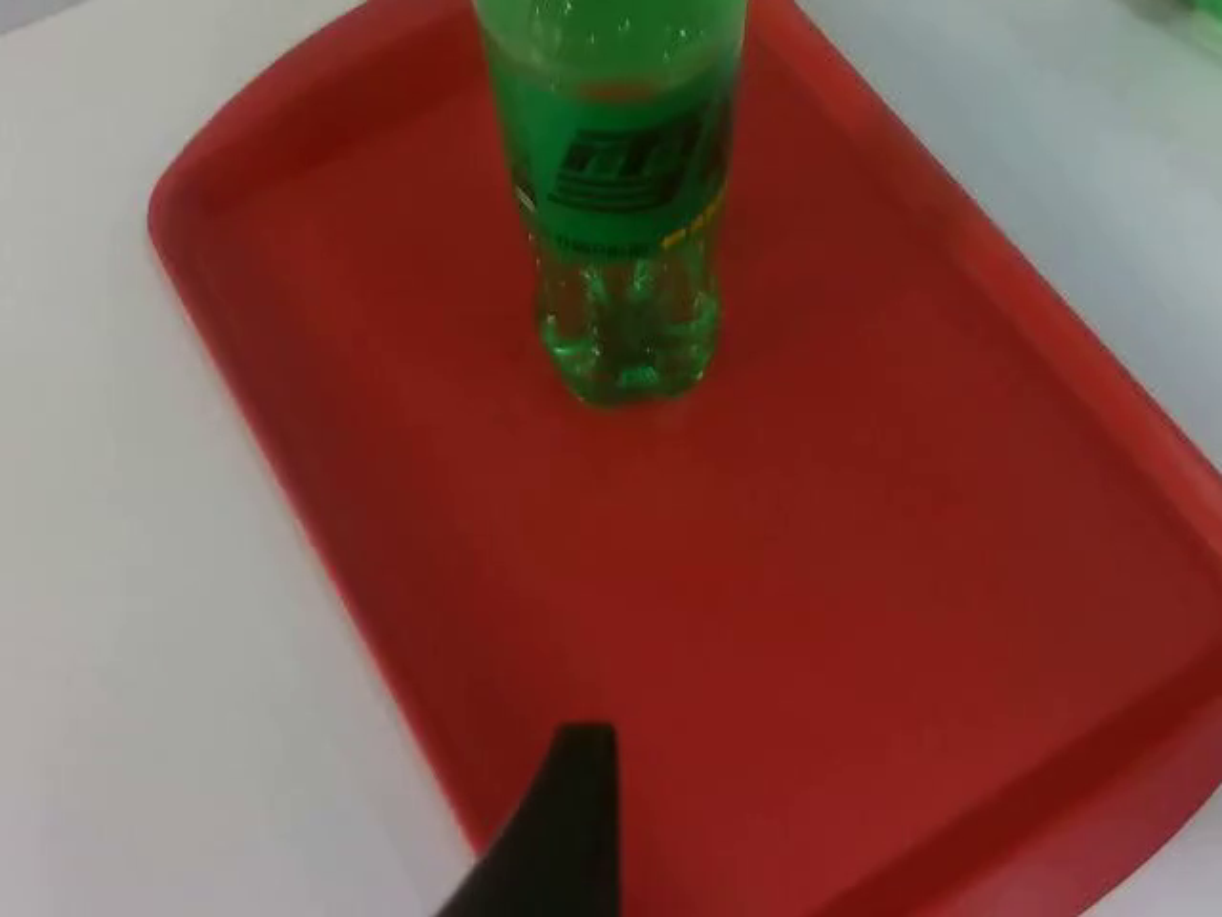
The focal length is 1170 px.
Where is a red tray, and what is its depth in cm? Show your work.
Position in the image: (881, 591)
Edge pixels: (414, 725), (982, 217)
Size in the image = sqrt((982 - 414)^2 + (725 - 217)^2) = 762 px
Physical size: about 26.0 cm
Distance = focal length * physical size / size in the image = 1170 * 26.0 / 762 = 39.9 cm
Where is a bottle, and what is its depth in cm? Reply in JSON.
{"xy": [613, 90], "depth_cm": 25.6}
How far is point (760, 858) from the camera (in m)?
0.34
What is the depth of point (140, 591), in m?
0.38
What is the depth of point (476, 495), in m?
0.39
